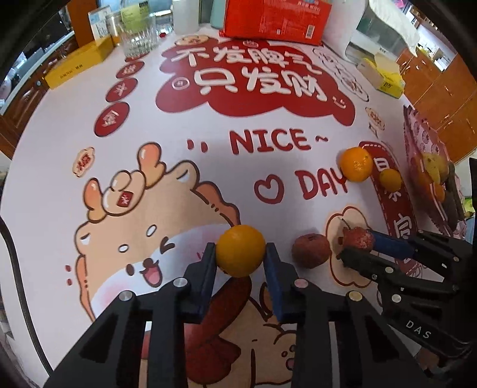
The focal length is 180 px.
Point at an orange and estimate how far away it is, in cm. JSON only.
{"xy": [241, 247], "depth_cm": 10.4}
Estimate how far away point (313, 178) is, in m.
0.179
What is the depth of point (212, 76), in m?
0.219
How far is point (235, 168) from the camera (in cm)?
17.1
